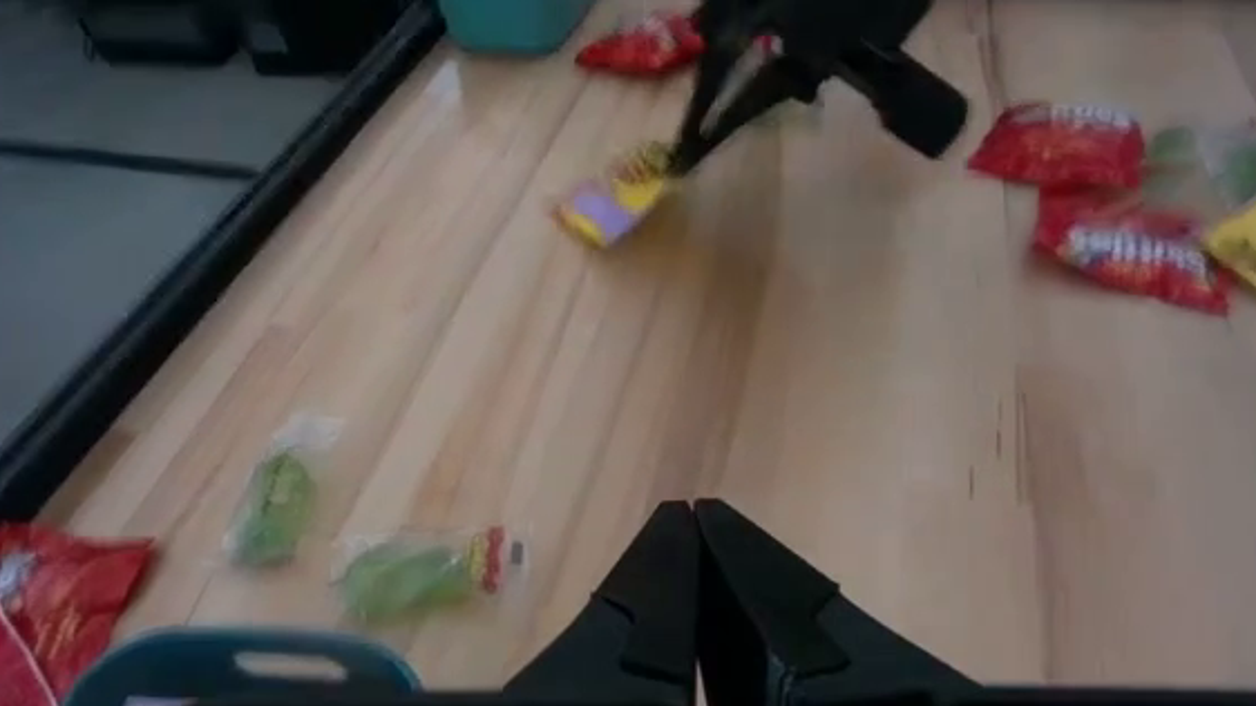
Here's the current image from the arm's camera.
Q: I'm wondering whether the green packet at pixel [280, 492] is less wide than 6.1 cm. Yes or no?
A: yes
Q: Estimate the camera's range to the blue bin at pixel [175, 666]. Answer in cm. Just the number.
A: 19.7
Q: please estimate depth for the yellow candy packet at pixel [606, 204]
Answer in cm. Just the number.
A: 39.0
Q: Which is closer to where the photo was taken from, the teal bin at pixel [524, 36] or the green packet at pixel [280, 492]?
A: green packet
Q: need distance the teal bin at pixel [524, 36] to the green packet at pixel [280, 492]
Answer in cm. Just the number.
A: 36.5
